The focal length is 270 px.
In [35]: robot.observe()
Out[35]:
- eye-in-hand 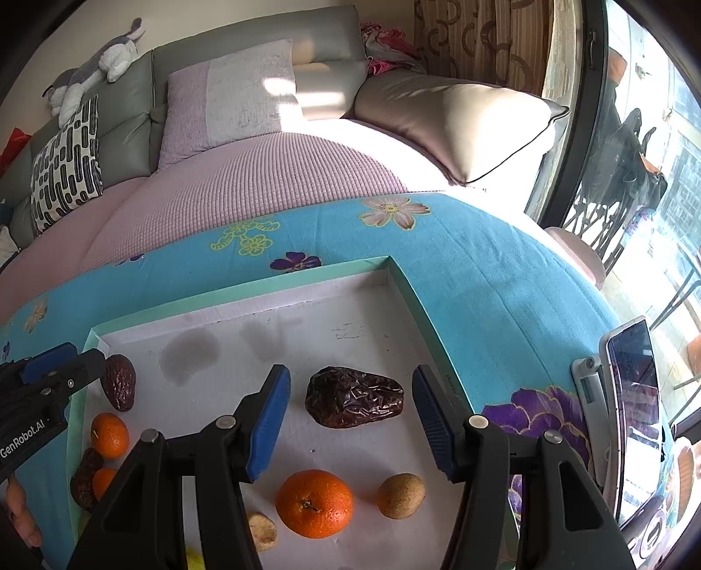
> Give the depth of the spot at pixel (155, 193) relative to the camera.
~402 mm
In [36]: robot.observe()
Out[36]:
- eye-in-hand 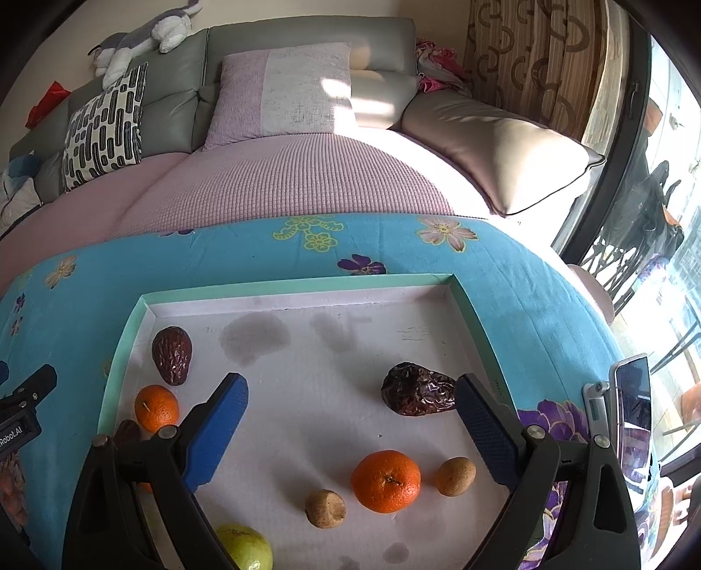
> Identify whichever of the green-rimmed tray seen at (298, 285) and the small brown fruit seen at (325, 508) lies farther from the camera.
the green-rimmed tray
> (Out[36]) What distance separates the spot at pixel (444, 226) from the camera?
~333 mm
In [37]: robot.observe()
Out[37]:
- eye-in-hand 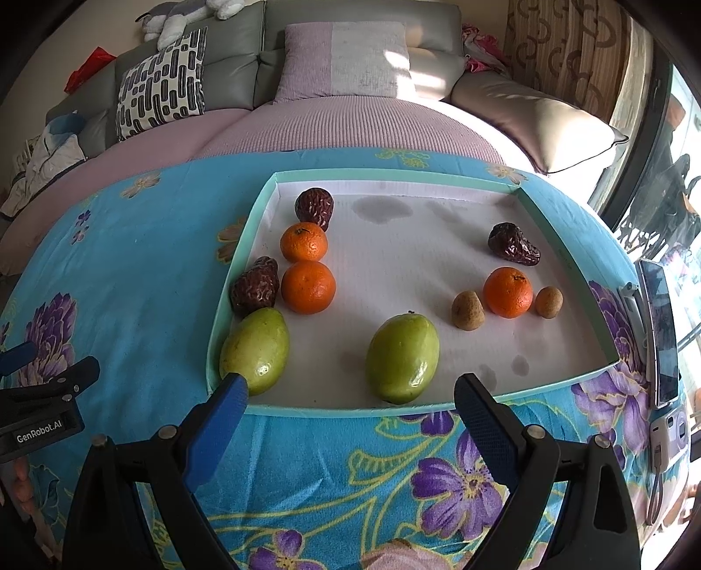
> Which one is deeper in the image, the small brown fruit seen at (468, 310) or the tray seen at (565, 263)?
the tray
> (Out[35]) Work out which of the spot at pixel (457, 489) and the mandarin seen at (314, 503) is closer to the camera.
the mandarin seen at (314, 503)
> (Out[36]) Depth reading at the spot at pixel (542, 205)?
~376 mm
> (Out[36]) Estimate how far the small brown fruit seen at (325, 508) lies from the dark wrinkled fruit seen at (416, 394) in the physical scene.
~86 mm
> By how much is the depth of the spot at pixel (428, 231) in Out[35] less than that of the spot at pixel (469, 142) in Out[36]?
190 mm
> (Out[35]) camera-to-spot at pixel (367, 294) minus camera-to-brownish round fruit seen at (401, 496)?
~113 mm
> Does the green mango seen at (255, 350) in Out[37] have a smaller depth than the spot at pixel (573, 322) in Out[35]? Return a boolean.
true
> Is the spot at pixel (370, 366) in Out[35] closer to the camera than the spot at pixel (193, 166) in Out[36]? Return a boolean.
true
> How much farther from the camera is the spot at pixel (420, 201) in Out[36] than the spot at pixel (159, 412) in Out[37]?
264 mm
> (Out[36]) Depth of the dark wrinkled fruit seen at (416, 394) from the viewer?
~152 mm
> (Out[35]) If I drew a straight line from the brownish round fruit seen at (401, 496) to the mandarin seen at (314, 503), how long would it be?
~42 mm
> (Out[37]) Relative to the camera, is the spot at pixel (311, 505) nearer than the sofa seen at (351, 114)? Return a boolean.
true
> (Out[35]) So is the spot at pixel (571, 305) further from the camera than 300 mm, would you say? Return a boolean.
false
